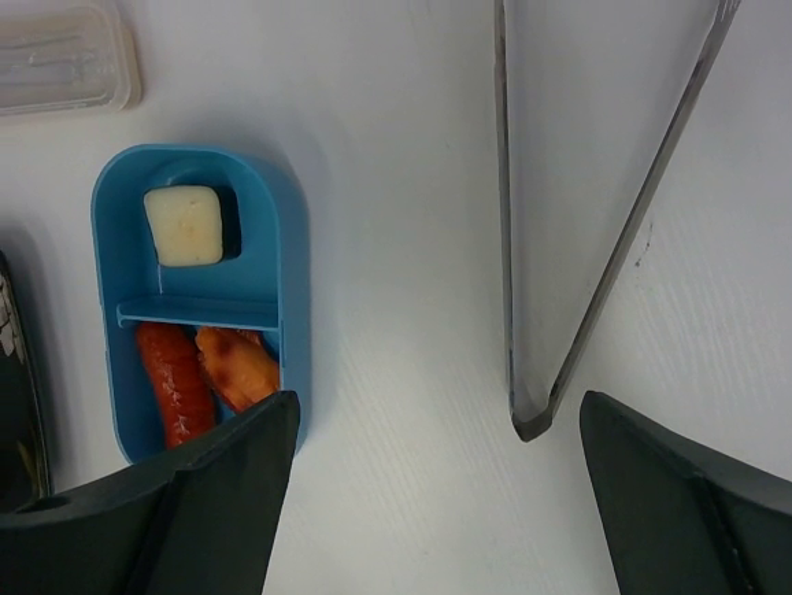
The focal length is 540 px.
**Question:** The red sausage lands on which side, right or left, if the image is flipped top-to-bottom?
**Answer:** left

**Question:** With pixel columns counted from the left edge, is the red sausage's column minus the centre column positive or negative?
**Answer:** negative

